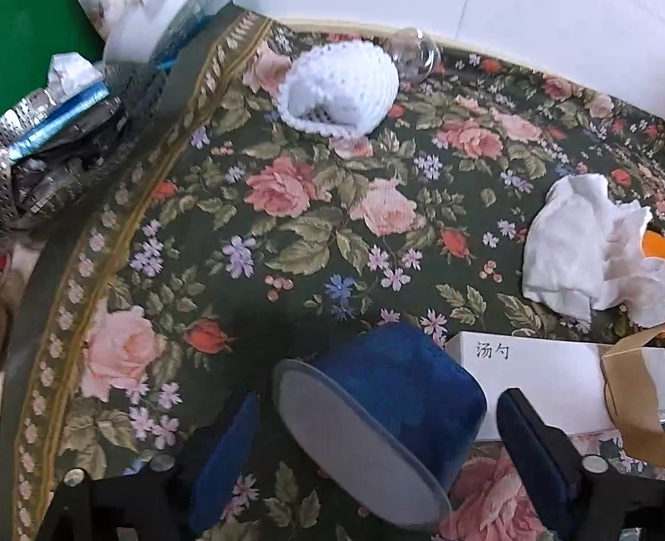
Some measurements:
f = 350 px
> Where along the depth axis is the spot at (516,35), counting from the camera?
27.9 cm
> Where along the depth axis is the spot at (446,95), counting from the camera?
29.1 cm
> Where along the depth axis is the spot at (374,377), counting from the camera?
8.9 cm
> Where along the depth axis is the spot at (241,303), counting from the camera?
16.3 cm
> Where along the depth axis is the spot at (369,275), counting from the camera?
17.4 cm
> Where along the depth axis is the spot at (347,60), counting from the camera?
20.3 cm
